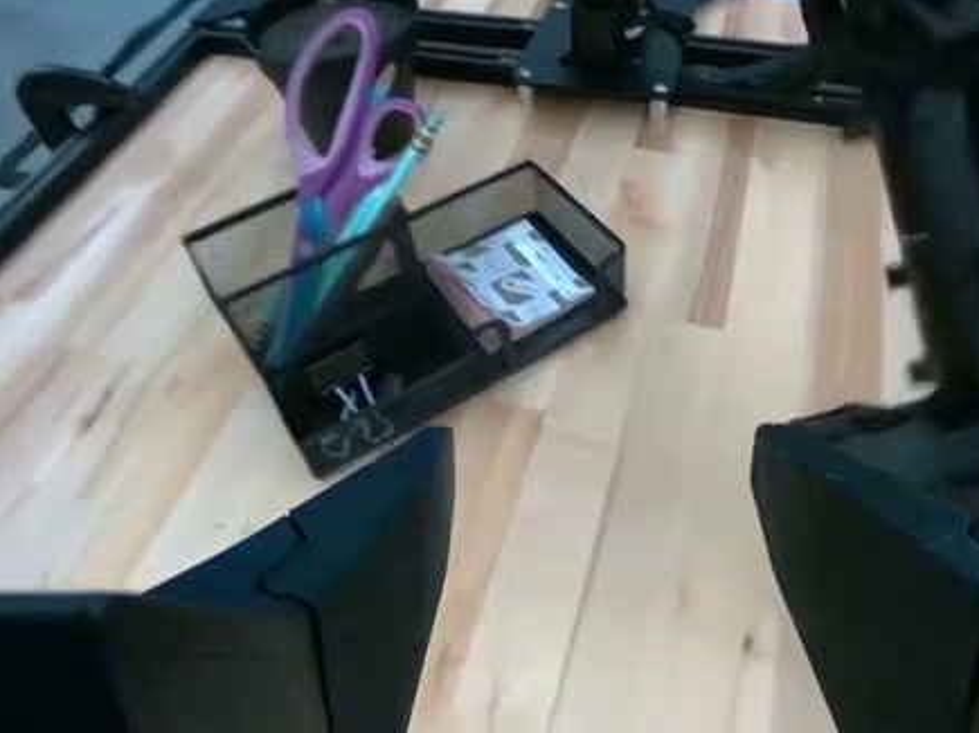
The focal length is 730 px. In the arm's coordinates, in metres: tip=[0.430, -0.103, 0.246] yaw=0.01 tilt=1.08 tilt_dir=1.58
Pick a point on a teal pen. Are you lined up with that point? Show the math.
Teal pen: at (394, 185)
Spot straight below the gripper: below the picture
Gap right in the picture ~ -0.084 m
Gap up in the picture ~ 0.235 m
Picture right, in the arm's axes = (cos(yaw), sin(yaw)) = (cos(0.01), sin(0.01)) = (1.000, 0.010)
Picture up, in the arm's axes = (-sin(yaw), cos(yaw)) = (-0.010, 1.000)
Move = gap right * picture right + gap up * picture up = -0.084 * (1.000, 0.010) + 0.235 * (-0.010, 1.000) = (-0.086, 0.234) m
Target = tip + move = (0.430, -0.103) + (-0.086, 0.234) = (0.344, 0.131) m
Distance to move = sqrt((-0.086)**2 + 0.234**2) = 0.249 m
Lined up (within 0.02 m)? 0.249 >= 0.02, so no
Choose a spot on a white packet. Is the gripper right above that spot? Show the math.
White packet: at (516, 279)
Spot straight below the gripper: below the picture
Gap right in the picture ~ -0.028 m
Gap up in the picture ~ 0.265 m
Picture right, in the arm's axes = (cos(yaw), sin(yaw)) = (cos(0.01), sin(0.01)) = (1.000, 0.010)
Picture up, in the arm's axes = (-sin(yaw), cos(yaw)) = (-0.010, 1.000)
Move = gap right * picture right + gap up * picture up = -0.028 * (1.000, 0.010) + 0.265 * (-0.010, 1.000) = (-0.031, 0.265) m
Target = tip + move = (0.430, -0.103) + (-0.031, 0.265) = (0.399, 0.162) m
Distance to move = sqrt((-0.031)**2 + 0.265**2) = 0.267 m
Lined up (within 0.02 m)? 0.267 >= 0.02, so no
